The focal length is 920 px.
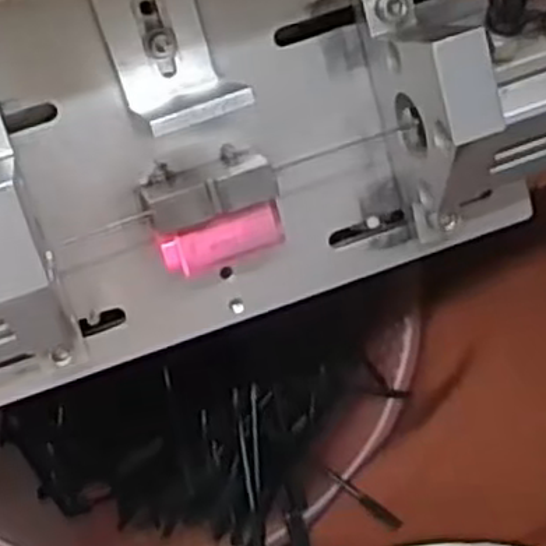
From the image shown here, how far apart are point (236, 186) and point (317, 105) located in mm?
59

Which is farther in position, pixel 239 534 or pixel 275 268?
pixel 239 534

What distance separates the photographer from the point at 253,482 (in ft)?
1.89

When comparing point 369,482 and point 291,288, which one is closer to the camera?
point 291,288

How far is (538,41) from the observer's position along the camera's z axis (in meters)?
0.34

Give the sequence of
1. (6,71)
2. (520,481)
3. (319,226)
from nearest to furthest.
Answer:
(6,71) → (319,226) → (520,481)

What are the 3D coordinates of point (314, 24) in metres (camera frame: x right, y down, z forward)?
(0.017, -0.101, 0.368)

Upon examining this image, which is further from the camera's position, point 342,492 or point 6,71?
point 342,492

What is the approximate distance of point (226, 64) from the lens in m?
0.36

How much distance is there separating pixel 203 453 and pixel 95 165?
260 mm

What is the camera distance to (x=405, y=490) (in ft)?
1.86

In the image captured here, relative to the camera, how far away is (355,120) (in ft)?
1.26

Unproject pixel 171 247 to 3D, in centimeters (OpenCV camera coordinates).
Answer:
(-4.0, -1.0, 35.4)

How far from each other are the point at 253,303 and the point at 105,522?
290 millimetres

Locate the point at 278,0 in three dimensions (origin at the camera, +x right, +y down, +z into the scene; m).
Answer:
(0.002, -0.109, 0.362)

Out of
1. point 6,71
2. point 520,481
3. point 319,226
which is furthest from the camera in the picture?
point 520,481

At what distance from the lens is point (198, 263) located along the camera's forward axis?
1.183ft

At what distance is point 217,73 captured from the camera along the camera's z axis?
0.36 m

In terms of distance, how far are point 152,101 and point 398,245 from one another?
0.12 m

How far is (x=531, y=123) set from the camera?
0.34m

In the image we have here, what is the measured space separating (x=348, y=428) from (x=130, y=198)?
11.08 inches

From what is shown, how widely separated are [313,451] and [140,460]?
0.11 metres

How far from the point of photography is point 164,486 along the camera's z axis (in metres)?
0.57
